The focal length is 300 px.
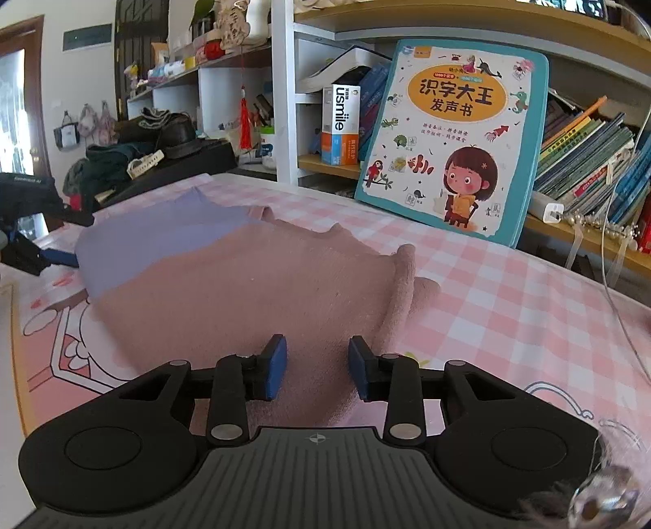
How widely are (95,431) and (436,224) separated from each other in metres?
0.39

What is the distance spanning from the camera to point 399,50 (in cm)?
37.4

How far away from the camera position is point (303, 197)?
484mm

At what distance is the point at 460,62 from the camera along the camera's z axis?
31.3cm

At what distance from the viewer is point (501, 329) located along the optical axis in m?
0.20

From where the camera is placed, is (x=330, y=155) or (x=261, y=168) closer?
(x=330, y=155)

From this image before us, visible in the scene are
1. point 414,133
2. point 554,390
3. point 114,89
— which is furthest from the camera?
point 114,89

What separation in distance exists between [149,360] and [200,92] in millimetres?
854

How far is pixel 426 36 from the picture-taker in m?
0.38

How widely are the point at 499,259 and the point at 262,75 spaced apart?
94.0 cm

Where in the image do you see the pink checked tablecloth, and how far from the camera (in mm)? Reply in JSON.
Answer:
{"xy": [508, 301], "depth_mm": 232}

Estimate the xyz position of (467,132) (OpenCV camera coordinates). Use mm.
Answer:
(198, -179, 327)

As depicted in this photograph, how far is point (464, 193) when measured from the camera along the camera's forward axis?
340 millimetres

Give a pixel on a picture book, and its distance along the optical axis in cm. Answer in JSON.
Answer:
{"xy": [452, 138], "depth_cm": 34.3}

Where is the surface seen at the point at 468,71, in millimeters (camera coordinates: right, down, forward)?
(211, -273, 309)

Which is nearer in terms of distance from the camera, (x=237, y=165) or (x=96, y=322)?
(x=96, y=322)

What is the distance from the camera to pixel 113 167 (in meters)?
0.58

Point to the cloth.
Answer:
[228,293]

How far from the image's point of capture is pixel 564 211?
0.31m

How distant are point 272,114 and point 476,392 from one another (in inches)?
33.15
